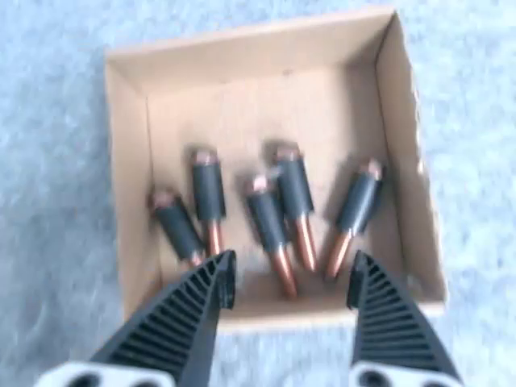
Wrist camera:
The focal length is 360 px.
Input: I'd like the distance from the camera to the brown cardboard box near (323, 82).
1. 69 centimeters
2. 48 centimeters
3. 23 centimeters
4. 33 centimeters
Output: 3
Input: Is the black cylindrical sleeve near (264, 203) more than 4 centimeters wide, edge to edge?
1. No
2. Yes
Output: 1
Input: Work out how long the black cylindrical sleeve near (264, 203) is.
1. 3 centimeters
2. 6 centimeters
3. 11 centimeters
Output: 1
